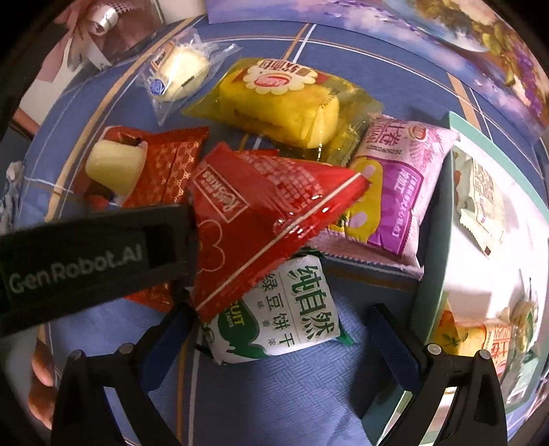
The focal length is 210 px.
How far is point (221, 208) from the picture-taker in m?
0.067

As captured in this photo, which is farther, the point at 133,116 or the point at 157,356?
the point at 133,116

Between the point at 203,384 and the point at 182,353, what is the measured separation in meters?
0.024

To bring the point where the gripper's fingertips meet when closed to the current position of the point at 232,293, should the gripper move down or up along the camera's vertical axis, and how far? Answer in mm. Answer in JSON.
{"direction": "up", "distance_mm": 20}

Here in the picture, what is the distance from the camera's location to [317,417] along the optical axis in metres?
0.096

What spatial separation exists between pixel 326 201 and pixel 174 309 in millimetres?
85

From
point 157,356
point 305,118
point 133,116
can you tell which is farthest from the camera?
point 133,116

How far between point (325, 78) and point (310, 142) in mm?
38

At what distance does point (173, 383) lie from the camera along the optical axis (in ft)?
0.338

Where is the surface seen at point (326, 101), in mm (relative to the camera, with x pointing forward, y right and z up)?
(87, 25, 71)

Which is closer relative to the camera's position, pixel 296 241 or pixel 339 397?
pixel 296 241

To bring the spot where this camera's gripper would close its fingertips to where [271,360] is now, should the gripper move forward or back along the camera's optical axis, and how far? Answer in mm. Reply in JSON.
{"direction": "back", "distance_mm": 25}

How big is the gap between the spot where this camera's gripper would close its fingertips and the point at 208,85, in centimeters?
18.6

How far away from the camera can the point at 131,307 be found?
112 millimetres

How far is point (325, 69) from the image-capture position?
0.138 m

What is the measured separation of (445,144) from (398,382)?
121mm

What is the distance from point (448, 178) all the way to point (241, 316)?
13.4 centimetres

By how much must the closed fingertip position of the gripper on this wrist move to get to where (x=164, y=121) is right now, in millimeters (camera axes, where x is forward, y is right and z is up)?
(7, -95, 137)

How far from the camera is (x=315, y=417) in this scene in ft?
0.315

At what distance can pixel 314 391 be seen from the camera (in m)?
0.100

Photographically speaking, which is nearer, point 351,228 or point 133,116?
point 351,228

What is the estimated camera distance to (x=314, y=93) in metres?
0.083

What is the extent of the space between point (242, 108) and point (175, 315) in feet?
0.365

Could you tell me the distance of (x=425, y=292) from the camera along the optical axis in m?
0.095

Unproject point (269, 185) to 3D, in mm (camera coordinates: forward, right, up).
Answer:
(67, -3, 18)

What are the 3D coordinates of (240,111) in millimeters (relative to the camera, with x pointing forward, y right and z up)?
(101, -21, 73)

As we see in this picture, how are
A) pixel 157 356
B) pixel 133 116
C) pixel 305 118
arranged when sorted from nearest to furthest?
pixel 157 356 < pixel 305 118 < pixel 133 116
